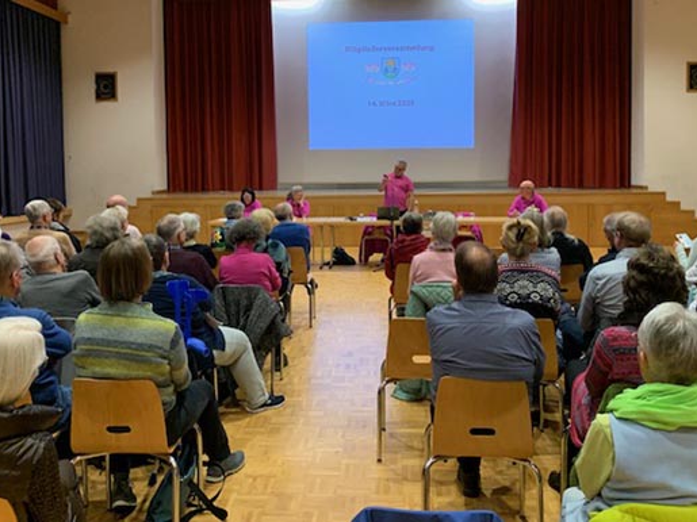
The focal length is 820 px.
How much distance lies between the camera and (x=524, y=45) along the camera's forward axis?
42.3 feet

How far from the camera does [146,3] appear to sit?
41.9ft

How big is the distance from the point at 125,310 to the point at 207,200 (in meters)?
9.74

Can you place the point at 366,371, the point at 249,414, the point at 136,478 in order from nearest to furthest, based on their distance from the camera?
the point at 136,478, the point at 249,414, the point at 366,371

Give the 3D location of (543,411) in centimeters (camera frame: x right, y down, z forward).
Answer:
(109, 84, 454)

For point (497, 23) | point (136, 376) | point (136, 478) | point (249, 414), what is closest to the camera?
point (136, 376)

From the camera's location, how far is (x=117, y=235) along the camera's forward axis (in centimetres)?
454

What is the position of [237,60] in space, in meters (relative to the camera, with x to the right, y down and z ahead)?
(-1.80, -3.26, 13.29)

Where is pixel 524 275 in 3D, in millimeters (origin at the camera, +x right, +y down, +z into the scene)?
(859, 69, 3983)

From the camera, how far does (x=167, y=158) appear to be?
1365cm

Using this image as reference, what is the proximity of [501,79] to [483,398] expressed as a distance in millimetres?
11137

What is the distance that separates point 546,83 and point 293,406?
959cm

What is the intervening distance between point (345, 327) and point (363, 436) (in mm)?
2686

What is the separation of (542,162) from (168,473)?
10880 mm

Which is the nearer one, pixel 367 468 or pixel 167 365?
pixel 167 365

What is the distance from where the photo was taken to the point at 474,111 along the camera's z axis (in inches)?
522

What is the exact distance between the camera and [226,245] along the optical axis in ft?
19.6

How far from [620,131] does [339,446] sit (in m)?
10.4

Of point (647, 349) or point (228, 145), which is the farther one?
point (228, 145)

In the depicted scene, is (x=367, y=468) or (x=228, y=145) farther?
(x=228, y=145)

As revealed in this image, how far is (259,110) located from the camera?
13436 millimetres

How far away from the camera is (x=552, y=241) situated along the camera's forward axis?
17.7ft

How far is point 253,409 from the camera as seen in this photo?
4728mm
